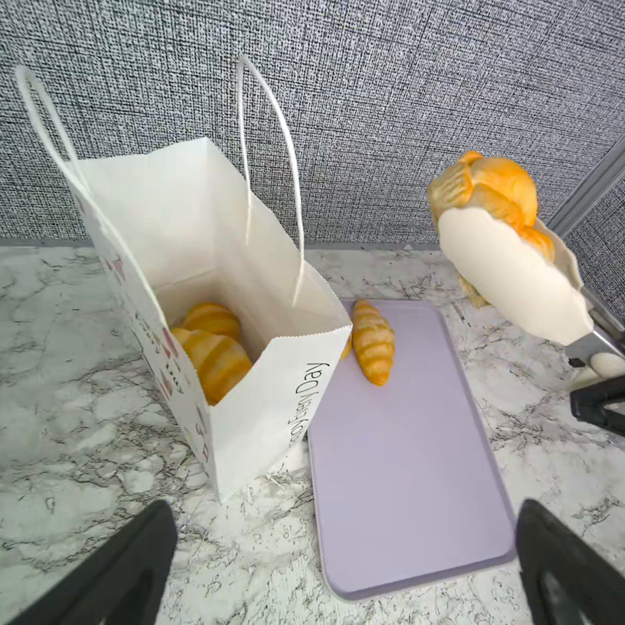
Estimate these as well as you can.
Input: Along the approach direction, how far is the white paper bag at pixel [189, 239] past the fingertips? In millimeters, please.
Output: 309 mm.
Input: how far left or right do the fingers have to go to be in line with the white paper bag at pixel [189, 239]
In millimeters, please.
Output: Left: 158 mm.
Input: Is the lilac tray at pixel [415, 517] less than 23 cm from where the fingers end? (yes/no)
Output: No.
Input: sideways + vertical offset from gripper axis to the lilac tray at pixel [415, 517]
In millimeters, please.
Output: Right: 97 mm and down: 319 mm.
